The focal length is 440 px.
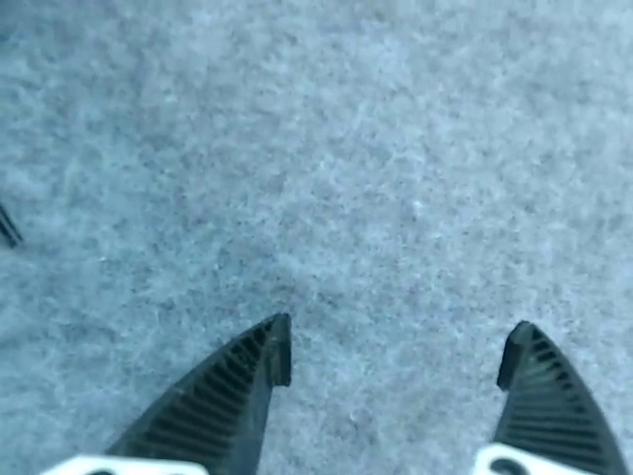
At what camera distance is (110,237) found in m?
0.125

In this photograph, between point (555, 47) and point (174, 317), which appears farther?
point (555, 47)

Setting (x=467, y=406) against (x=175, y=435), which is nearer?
(x=175, y=435)

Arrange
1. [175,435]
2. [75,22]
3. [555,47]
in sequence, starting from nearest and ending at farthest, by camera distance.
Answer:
[175,435] → [75,22] → [555,47]

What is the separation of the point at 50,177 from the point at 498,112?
13.7cm

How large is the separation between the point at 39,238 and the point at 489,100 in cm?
14.1

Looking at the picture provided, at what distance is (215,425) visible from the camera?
8.2 centimetres

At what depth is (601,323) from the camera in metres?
0.144

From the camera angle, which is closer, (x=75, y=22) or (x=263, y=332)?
(x=263, y=332)

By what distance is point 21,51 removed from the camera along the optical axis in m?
0.126

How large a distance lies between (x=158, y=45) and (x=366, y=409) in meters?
0.123

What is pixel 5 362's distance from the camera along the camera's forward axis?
0.389 feet

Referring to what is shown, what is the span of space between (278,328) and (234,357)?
0.049 feet

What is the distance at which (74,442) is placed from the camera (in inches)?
4.67

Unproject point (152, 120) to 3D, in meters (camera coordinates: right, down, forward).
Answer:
(-0.050, -0.034, 0.129)

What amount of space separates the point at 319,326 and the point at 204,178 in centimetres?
5.5

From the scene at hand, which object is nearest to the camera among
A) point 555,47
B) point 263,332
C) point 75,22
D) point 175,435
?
point 175,435

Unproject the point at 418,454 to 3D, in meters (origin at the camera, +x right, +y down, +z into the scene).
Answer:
(0.027, 0.064, 0.132)

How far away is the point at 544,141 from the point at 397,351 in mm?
85

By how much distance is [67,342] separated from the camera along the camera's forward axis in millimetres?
121

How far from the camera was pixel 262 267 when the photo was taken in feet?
0.427

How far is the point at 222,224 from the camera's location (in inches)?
5.10

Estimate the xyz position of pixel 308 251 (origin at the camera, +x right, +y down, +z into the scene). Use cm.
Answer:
(-0.6, 0.4, 13.2)
